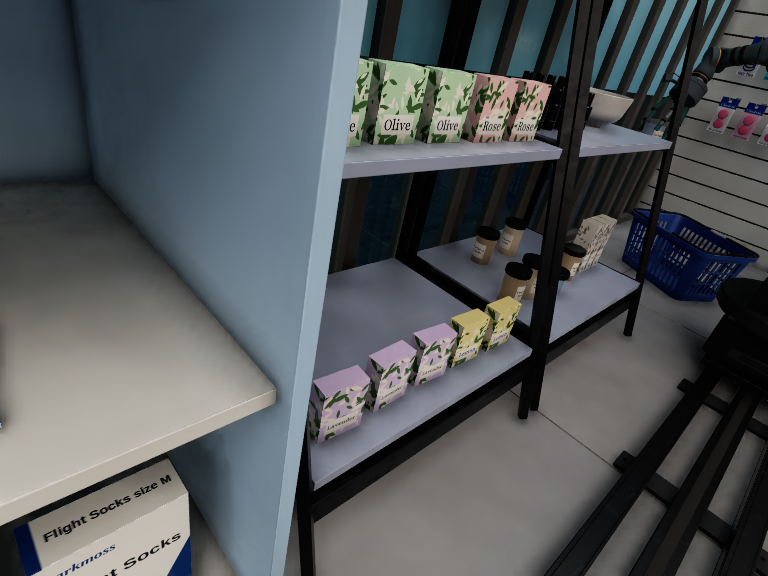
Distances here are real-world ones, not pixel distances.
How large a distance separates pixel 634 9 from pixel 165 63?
5.649 ft

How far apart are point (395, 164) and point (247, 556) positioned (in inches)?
19.57

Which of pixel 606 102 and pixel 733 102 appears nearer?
pixel 606 102

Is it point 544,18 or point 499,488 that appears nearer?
point 499,488

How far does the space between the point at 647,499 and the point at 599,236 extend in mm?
738

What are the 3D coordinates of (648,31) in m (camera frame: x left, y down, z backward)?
(-0.976, -0.947, -1.697)

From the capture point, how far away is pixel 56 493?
0.906 feet

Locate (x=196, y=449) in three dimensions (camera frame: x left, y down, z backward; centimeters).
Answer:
(23.7, 20.4, -58.1)

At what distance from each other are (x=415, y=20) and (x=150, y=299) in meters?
0.862

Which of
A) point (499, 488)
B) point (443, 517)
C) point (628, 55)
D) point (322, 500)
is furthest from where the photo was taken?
point (628, 55)

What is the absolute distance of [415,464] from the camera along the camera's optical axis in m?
0.922

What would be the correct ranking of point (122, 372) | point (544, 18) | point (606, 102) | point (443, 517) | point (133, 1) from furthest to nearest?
point (544, 18), point (606, 102), point (443, 517), point (133, 1), point (122, 372)

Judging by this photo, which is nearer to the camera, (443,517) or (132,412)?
(132,412)

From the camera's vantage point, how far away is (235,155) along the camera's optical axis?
1.095ft

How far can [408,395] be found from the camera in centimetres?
81.2

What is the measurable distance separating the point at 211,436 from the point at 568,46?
1514mm

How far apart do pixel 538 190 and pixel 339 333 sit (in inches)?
40.79

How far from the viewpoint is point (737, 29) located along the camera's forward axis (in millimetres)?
2239

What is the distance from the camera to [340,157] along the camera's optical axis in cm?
27.0

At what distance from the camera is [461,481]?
908 mm

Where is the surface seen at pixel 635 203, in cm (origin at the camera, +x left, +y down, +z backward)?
(-145.7, -48.9, -266.3)

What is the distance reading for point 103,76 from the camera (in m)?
0.512

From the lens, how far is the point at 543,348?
1.056m
